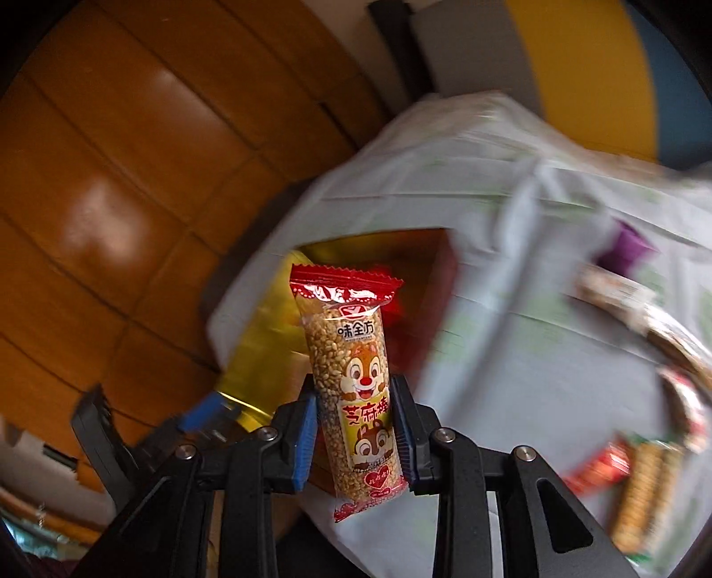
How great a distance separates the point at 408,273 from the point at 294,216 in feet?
1.427

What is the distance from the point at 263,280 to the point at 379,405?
0.521m

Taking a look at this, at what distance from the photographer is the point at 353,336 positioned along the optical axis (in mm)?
102

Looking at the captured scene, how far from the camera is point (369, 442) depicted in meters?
0.098

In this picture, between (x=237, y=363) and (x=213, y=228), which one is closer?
(x=237, y=363)

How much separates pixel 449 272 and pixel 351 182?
42.0 centimetres

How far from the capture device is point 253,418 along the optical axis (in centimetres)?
35.5

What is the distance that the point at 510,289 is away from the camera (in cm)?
24.5

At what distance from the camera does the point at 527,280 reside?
0.771 ft

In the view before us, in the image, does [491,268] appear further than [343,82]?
No

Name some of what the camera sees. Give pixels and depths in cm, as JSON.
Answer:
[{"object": "sesame bar", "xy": [356, 374], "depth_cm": 10.1}]

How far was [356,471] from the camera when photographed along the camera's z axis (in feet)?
0.321

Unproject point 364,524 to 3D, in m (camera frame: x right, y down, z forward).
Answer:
(0.010, 0.200, 0.198)

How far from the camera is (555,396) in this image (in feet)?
0.560

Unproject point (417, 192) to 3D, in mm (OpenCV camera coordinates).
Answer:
(105, -196, 415)

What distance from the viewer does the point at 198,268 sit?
86.1cm

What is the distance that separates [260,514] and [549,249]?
31.6 cm

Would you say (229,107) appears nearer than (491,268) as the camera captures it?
No
